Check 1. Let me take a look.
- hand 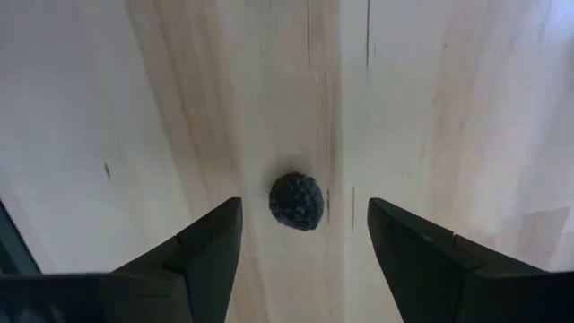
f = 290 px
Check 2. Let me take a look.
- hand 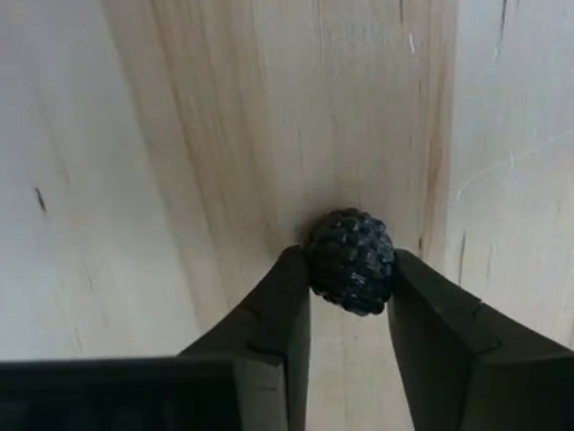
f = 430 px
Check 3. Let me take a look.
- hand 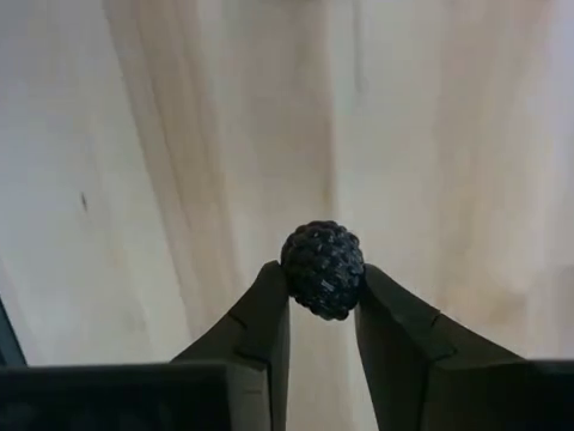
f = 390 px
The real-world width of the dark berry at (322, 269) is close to 20 mm.
